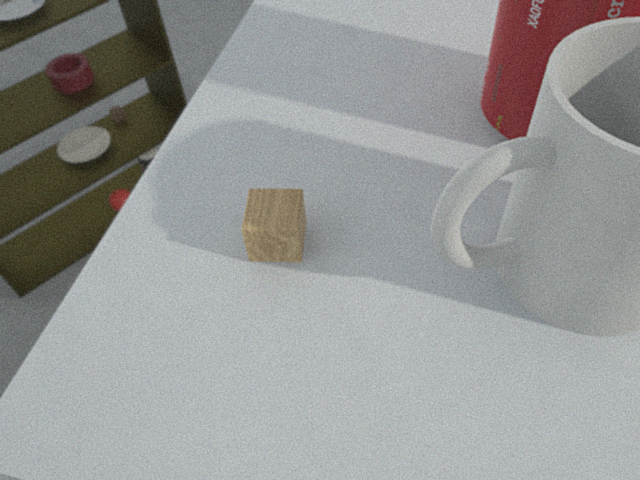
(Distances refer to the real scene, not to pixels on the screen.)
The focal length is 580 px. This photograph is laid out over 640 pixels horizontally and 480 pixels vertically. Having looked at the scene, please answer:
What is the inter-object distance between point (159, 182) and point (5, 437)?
13.4 centimetres

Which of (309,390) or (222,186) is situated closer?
(309,390)

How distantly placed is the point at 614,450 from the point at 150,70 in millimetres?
1617

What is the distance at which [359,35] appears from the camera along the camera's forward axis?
365 millimetres

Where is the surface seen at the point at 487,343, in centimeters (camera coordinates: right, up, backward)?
(6.6, -4.1, -22.9)

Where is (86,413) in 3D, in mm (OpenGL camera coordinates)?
(-88, -66, -220)

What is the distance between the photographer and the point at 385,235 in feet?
0.87

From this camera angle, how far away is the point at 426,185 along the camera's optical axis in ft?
0.93

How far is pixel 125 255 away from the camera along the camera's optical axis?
10.48 inches

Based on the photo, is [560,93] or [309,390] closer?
[560,93]

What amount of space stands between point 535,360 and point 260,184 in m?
0.15

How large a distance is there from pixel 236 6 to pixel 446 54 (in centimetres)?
258.4

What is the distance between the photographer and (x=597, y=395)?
21.3 cm

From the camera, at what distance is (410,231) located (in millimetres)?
266

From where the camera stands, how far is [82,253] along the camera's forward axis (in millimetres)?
1820

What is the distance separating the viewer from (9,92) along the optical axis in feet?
5.20

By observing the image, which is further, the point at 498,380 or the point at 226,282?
the point at 226,282
